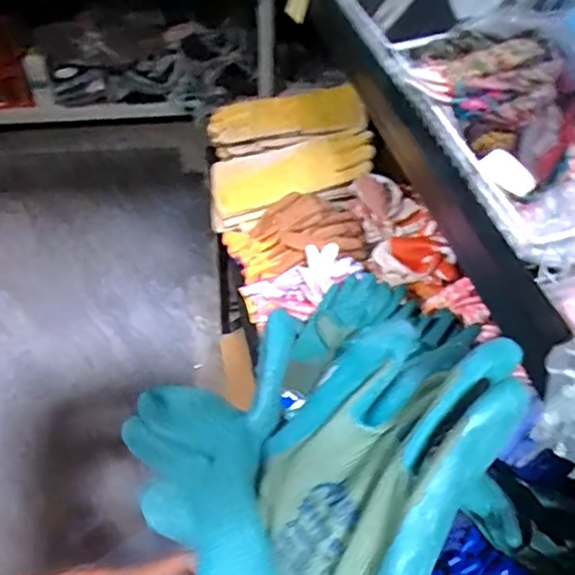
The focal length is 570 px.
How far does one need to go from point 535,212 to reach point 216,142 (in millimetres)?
829

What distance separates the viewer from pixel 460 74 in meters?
0.666

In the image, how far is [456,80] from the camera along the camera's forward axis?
26.43 inches

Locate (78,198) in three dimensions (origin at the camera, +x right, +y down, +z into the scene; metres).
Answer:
(-0.934, -0.398, 2.597)

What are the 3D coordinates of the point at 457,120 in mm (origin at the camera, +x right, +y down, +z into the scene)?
(196, -193, 658)

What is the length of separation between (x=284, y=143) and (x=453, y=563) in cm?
90.8

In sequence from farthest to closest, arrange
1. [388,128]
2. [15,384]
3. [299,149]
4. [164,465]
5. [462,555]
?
[15,384] > [299,149] > [388,128] > [462,555] > [164,465]

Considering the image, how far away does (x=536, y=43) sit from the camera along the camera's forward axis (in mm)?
672

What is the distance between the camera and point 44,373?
1803mm

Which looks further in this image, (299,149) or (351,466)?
(299,149)

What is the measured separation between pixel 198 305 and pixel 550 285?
1.520m

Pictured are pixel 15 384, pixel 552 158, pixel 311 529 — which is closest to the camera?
pixel 311 529

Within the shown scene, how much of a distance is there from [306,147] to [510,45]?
0.619 metres

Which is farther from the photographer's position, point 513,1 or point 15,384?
point 15,384

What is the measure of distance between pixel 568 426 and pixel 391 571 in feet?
0.948

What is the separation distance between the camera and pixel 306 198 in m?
1.130

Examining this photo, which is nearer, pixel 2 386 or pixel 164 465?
pixel 164 465

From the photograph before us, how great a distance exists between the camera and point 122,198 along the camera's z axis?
8.571 feet

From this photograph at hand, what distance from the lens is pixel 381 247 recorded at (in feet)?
3.457

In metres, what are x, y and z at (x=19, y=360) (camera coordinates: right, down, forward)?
(-0.849, 0.232, 1.825)

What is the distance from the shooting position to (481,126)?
646 millimetres

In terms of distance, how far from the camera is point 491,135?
25.13 inches
